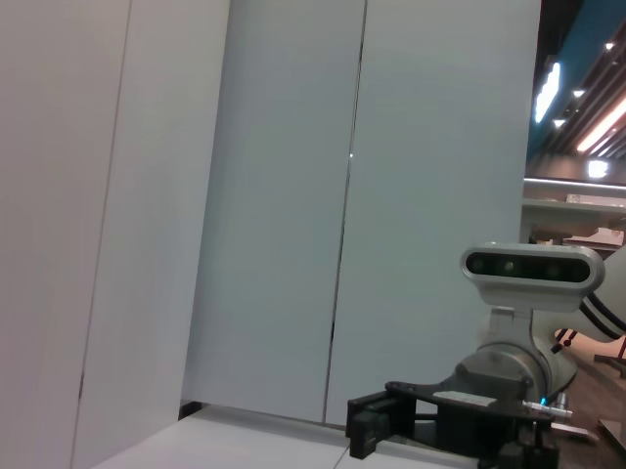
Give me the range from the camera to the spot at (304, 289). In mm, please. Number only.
1184
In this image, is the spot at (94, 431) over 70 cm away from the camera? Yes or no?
Yes.
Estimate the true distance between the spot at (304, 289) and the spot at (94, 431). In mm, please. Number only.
456
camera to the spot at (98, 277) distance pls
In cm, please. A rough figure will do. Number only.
90
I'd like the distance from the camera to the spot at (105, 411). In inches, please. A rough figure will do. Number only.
38
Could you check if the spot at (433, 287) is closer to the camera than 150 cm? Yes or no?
Yes.
